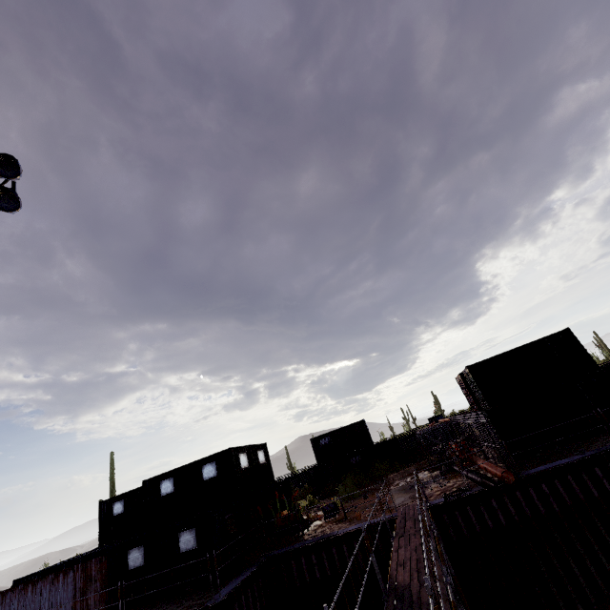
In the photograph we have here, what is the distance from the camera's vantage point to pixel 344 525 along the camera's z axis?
14789mm

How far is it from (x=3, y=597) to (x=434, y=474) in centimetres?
2453

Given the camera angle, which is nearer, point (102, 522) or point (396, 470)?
point (102, 522)

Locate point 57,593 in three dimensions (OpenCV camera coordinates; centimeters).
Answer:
(-1202, 1401, 1482)

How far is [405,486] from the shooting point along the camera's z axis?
749 inches

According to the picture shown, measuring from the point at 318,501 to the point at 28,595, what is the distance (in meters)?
18.5

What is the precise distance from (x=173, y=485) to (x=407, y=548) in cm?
1381

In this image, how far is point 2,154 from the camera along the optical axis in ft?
23.1

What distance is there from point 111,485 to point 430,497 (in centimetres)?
2915

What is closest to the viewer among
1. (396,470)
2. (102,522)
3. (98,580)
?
(98,580)

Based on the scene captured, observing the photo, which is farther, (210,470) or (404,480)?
(404,480)

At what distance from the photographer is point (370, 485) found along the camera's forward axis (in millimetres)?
25406

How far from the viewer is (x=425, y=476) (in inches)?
796

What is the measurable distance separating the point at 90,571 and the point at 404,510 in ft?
50.3

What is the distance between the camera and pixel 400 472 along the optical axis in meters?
26.3

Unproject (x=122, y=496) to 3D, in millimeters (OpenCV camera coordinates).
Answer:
(-12548, 13138, 20969)

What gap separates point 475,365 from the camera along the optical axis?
1888cm

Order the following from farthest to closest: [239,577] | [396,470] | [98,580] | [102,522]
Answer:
[396,470] > [102,522] > [98,580] > [239,577]

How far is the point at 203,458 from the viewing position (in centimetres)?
1758

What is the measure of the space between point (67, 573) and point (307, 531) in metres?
12.0

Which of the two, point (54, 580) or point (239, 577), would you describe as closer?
point (239, 577)

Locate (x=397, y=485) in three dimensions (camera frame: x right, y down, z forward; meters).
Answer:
(6.53, 12.70, 21.44)

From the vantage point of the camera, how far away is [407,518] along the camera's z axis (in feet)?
40.5
